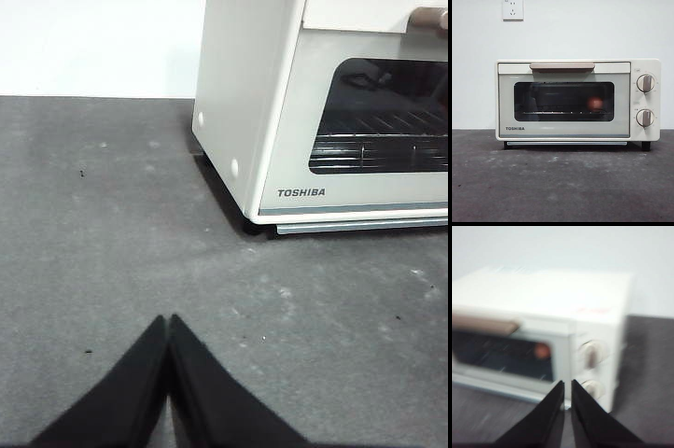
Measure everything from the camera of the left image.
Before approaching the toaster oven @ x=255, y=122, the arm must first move 6.5 cm to the right and 3.1 cm up.
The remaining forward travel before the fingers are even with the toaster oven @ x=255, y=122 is 22.4 cm.
